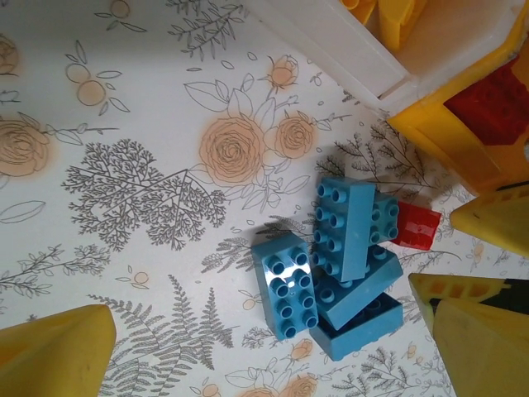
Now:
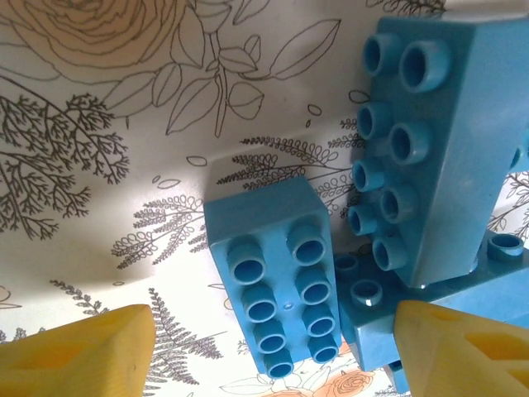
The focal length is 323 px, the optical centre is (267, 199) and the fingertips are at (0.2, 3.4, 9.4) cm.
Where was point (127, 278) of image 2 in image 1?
[203, 279]
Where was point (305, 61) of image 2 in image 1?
[296, 188]
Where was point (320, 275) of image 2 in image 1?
[306, 272]
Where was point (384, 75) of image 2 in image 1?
[325, 197]
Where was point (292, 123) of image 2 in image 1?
[289, 211]
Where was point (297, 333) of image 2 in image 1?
[296, 310]
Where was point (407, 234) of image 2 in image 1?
[338, 258]
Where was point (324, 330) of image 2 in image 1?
[310, 304]
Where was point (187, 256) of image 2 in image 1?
[234, 270]
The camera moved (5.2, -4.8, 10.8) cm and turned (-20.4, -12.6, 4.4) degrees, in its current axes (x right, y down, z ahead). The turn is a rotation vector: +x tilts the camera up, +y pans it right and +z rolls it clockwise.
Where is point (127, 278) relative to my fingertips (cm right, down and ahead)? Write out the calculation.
Same point in image 1: (203, 279)
Lens distortion: small
Without the rotation = (203, 279) rotated by (20.4, 12.6, -4.4) degrees = (278, 163)
Shift in x = 278 - 127 = 151 px
Pixels from centre = 278 - 267 = 11 px
Depth = (focal length · move right - pixels from centre · move ahead) / shift = (323 · 5.2 - 11 · 10.8) / 151 = (1679.6 - 118.8) / 151 = 1560.8 / 151 = 10.3 cm
Right of the camera = (x - centre x) · depth / focal length = (127 - 267) · 10.3 / 323 = -4.5 cm
Down from the camera = (y - centre y) · depth / focal length = (278 - 199) · 10.3 / 323 = 2.5 cm
Offset = (right, down, depth) - fingertips = (-4.5, 2.5, 10.3) - (0.2, 3.4, 9.4) = (-4.7, -0.9, 0.9) cm
If I closed now, would that point be between the fingertips? maybe
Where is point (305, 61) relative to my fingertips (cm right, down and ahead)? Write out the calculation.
Same point in image 1: (296, 188)
Lens distortion: small
Without the rotation = (296, 188) rotated by (20.4, 12.6, -4.4) degrees = (371, 57)
Shift in x = 371 - 305 = 66 px
Pixels from centre = 371 - 267 = 104 px
Depth = (focal length · move right - pixels from centre · move ahead) / shift = (323 · 5.2 - 104 · 10.8) / 66 = (1679.6 - 1123.2) / 66 = 556.4 / 66 = 8.4 cm
Right of the camera = (x - centre x) · depth / focal length = (305 - 267) · 8.4 / 323 = 1.0 cm
Down from the camera = (y - centre y) · depth / focal length = (61 - 199) · 8.4 / 323 = -3.6 cm
Offset = (right, down, depth) - fingertips = (1.0, -3.6, 8.4) - (0.2, 3.4, 9.4) = (0.8, -7.0, -1.0) cm
If I closed now, would that point be between the fingertips? no
